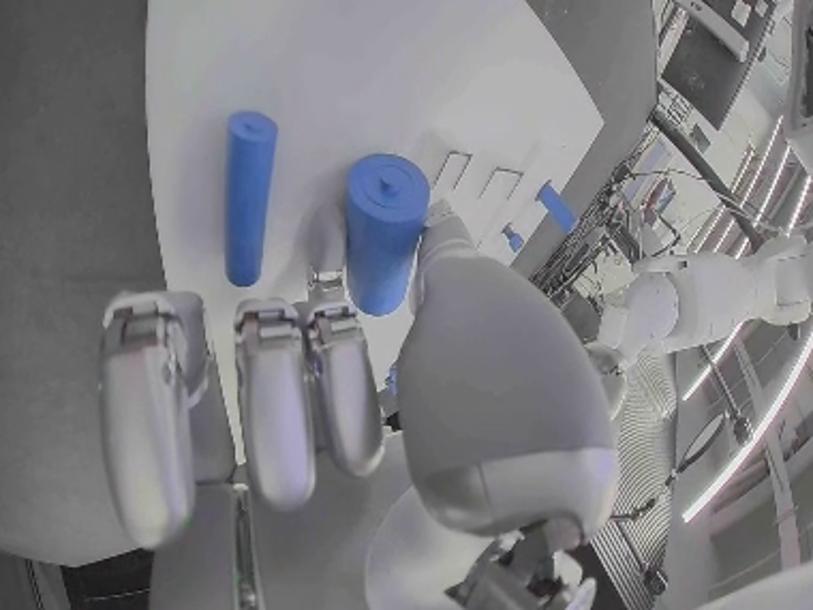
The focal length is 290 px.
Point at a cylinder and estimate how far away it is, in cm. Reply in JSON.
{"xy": [251, 138], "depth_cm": 7.2}
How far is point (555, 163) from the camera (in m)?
0.25
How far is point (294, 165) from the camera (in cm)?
10.1
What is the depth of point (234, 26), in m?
0.06
